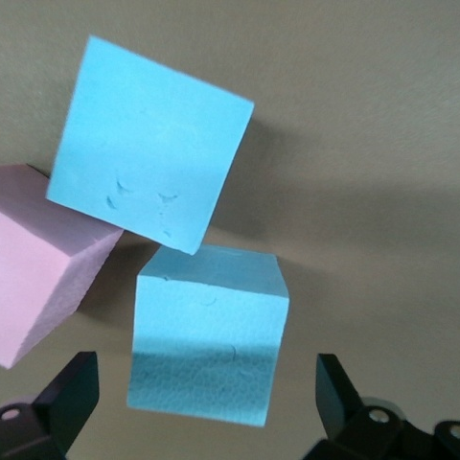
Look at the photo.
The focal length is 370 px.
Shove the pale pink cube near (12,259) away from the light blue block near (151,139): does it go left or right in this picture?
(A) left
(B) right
A
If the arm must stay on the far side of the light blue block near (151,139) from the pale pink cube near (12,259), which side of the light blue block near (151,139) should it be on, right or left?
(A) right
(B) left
A
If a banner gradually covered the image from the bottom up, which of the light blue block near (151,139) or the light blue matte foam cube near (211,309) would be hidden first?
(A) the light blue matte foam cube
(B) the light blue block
A
